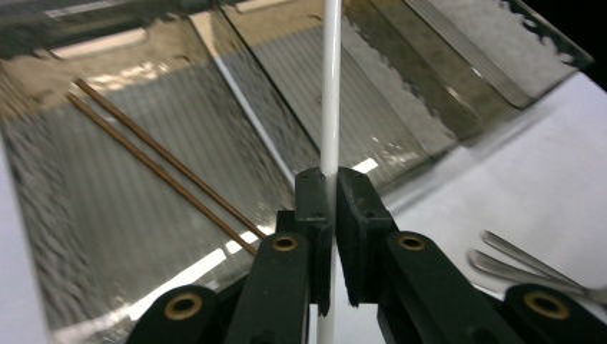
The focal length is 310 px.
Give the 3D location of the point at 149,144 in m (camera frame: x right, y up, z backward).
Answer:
(-0.145, 0.027, -0.293)

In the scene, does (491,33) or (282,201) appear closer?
(282,201)

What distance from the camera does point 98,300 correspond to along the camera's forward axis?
0.750ft

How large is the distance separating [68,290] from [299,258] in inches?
8.23

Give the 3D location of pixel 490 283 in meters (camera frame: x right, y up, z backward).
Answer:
(0.177, -0.105, -0.291)

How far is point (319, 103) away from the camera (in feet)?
1.150

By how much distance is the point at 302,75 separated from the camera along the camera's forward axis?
366mm

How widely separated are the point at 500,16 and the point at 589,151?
0.206 m

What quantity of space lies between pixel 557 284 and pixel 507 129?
7.24 inches

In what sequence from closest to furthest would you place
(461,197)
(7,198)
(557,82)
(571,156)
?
(7,198) → (461,197) → (557,82) → (571,156)

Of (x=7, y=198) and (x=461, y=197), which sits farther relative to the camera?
(x=461, y=197)

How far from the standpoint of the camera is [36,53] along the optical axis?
27.4cm

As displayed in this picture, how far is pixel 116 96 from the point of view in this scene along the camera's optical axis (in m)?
0.312

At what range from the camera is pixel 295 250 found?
68 mm

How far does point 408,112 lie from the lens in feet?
1.191

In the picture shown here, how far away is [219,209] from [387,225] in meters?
0.224

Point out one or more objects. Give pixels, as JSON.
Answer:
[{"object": "chopstick", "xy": [329, 86]}]

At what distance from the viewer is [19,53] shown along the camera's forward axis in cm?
26.7
